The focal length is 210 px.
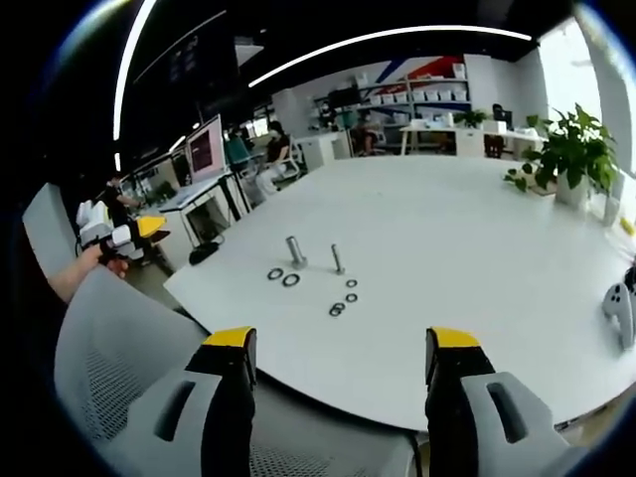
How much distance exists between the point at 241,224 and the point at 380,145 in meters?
4.71

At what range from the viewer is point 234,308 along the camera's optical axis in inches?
14.17

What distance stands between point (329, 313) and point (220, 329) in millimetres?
207

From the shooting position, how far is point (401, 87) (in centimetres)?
410.3

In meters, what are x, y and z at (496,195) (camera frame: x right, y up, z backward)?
(0.530, 0.135, -0.510)

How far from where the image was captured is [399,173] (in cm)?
83.4

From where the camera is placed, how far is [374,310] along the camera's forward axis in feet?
0.98

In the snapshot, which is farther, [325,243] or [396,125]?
[396,125]

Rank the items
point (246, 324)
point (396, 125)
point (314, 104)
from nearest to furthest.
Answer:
1. point (246, 324)
2. point (396, 125)
3. point (314, 104)

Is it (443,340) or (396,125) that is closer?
(443,340)

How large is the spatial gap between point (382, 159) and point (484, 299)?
100.4 centimetres

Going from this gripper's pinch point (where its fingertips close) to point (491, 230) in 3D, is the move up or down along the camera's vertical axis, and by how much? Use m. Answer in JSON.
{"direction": "up", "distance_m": 0.072}

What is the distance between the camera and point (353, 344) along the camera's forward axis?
0.26 meters

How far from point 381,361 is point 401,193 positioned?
542 mm

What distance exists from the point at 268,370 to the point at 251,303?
0.15 metres

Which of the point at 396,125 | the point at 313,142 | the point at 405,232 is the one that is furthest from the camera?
the point at 396,125

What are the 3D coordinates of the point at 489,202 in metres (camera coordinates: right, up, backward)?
(0.466, 0.104, -0.483)

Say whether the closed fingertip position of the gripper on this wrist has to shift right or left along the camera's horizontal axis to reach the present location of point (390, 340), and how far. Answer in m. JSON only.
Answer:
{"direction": "right", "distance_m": 0.067}

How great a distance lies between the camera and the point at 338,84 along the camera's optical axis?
189.64 inches

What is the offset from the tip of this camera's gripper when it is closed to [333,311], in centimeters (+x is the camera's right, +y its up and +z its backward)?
(-0.8, -6.1, -18.7)

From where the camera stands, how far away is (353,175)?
0.92 metres

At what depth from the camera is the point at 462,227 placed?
41.8 centimetres

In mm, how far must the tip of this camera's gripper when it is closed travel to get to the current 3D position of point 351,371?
147

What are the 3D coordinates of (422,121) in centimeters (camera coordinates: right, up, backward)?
(139.1, 175.7, -261.4)

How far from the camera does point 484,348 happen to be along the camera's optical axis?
18.8 cm

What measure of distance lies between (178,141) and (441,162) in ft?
18.95

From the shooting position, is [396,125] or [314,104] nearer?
[396,125]
